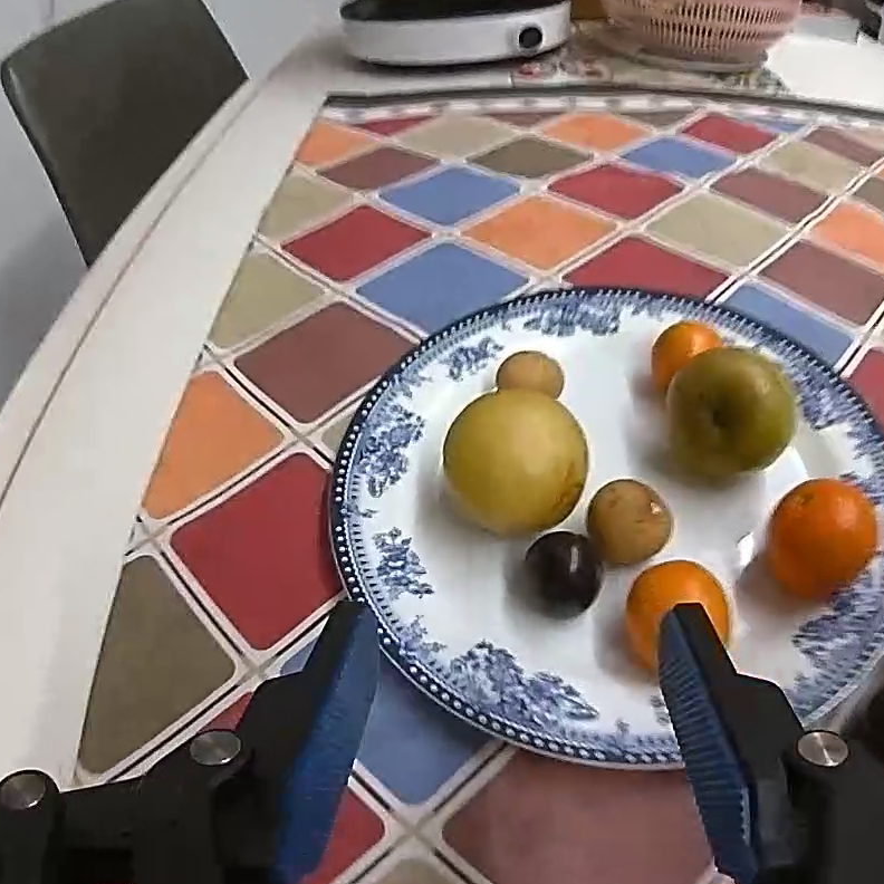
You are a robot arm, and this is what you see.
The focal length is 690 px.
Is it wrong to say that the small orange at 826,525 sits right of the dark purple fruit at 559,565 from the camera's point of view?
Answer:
no
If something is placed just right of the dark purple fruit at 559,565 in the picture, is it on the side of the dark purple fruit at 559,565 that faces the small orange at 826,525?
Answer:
yes
